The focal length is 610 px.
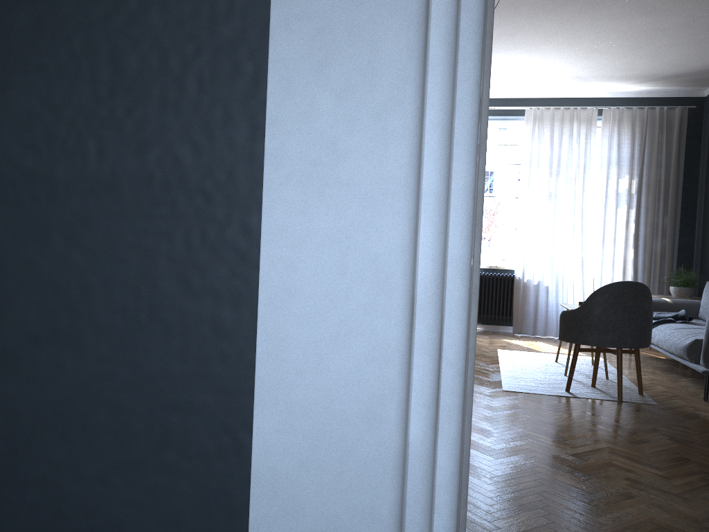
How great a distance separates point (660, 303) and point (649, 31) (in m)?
2.58

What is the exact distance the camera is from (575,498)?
2.37 metres

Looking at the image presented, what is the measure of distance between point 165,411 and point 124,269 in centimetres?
9

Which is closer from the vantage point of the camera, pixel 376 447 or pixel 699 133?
pixel 376 447

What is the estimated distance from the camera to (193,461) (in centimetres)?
36

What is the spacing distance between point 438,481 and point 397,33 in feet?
0.75

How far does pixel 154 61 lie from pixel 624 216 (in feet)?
25.3

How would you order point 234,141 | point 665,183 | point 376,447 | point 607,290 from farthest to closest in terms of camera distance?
point 665,183 → point 607,290 → point 234,141 → point 376,447

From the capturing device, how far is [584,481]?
2.57m

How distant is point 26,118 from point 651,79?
25.1 feet

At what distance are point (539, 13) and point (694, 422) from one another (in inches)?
137

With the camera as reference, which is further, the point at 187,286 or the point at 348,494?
the point at 187,286

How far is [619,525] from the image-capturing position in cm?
215

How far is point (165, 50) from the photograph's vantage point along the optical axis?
1.16ft

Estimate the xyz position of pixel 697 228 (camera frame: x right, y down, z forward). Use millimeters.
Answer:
(4057, -562, 7260)

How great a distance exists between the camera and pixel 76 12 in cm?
36

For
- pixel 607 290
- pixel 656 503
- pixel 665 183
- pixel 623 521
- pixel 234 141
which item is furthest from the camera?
pixel 665 183

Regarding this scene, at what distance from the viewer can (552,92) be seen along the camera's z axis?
7.55 meters

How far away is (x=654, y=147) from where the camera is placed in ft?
23.6

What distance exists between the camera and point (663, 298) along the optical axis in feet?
20.4

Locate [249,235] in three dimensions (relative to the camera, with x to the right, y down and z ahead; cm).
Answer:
(-6, -2, 35)

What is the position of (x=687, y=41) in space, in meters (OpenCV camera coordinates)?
(3.07, -2.16, 5.66)

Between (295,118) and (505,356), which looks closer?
(295,118)
